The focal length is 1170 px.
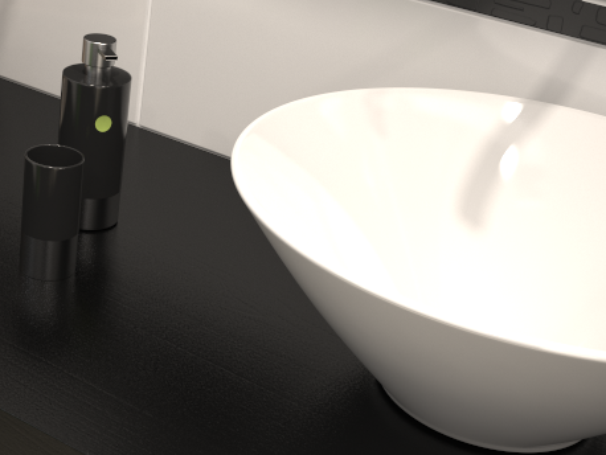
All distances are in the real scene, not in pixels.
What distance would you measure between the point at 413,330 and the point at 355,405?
0.25 meters

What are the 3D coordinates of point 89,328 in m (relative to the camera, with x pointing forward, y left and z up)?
(1.17, 0.22, -0.10)

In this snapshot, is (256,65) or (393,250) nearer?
(393,250)

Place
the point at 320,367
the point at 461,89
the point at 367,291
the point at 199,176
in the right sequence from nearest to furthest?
the point at 367,291 < the point at 320,367 < the point at 461,89 < the point at 199,176

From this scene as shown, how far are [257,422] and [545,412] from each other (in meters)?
0.26

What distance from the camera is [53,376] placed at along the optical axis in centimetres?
108

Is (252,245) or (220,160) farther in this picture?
(220,160)

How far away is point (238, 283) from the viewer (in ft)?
4.29

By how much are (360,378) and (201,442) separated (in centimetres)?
20

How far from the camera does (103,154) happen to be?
1323 mm

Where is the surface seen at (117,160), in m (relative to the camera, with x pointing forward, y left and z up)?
(1.34, 0.21, 0.08)

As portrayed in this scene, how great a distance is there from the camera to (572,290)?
1264mm

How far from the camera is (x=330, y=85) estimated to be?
152 centimetres

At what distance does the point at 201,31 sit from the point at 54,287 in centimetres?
50

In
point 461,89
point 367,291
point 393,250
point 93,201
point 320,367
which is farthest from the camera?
point 461,89

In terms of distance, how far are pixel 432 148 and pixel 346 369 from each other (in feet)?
0.92

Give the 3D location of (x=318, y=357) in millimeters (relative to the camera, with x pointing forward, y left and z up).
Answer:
(1193, -15, -132)

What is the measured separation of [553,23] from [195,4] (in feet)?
1.58

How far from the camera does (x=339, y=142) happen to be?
1253 millimetres

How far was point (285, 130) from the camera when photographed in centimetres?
119

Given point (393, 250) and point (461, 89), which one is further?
point (461, 89)

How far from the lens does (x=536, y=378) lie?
89cm

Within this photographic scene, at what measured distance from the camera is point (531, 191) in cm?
131
